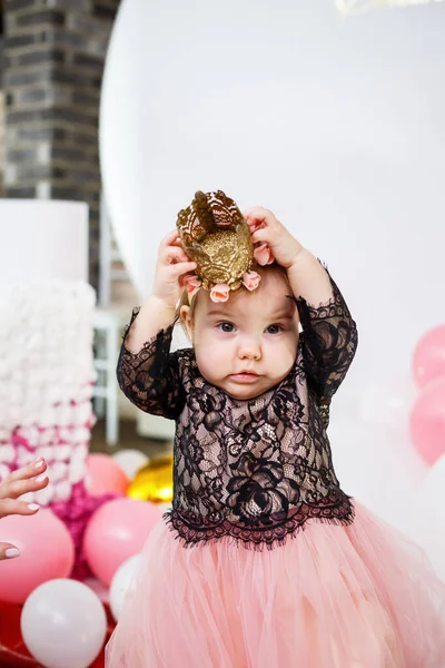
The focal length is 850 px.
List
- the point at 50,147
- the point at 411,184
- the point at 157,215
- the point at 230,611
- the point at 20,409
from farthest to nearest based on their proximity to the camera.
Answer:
the point at 50,147, the point at 157,215, the point at 411,184, the point at 20,409, the point at 230,611

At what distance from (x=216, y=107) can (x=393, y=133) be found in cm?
83

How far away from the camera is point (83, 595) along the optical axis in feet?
6.90

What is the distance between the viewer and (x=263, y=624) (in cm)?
138

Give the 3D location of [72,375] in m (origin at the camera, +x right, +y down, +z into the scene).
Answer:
(-0.47, 0.13, 2.68)

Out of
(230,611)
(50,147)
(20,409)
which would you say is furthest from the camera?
(50,147)

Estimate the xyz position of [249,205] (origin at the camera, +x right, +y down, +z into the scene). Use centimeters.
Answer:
(11, -53, 351)

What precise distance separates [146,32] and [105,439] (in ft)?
7.83

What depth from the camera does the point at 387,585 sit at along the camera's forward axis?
150cm

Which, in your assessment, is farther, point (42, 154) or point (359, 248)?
point (42, 154)

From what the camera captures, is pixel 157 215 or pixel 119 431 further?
pixel 119 431

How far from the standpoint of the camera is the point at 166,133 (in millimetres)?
3820

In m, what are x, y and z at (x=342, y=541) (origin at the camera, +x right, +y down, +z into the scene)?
(0.20, 0.35, 1.45)

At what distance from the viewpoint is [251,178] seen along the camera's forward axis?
11.5 ft

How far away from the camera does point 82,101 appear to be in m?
5.17

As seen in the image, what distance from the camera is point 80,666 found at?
2045 mm

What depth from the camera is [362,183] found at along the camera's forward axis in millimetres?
3227

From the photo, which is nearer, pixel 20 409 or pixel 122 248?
pixel 20 409

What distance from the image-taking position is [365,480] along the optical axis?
7.66 ft

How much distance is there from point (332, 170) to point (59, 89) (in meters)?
2.37

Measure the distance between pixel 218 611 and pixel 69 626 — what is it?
726 mm

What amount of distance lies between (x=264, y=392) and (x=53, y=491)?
1.37 m

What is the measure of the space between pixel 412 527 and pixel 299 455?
0.71m
